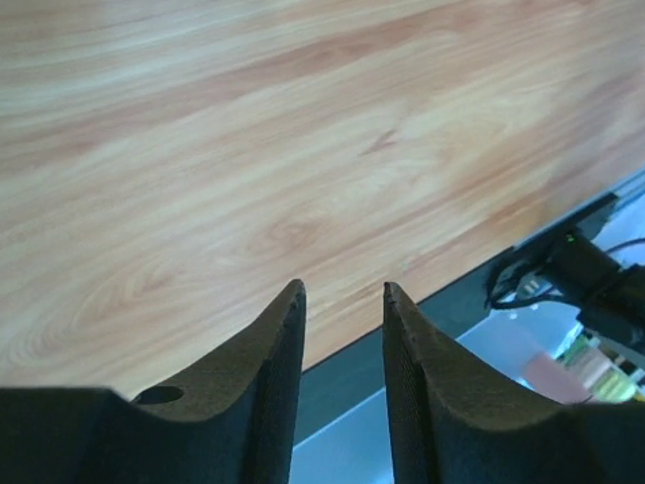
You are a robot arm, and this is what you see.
Would the point at (129, 236) be more than 0.37 m from the camera in this shot? Return a boolean.
false
depth of the point at (65, 147)
Report lengths in metres. Round it.
0.19 m
Depth reading at the point at (94, 121) (metres)? Round it.
0.19 m
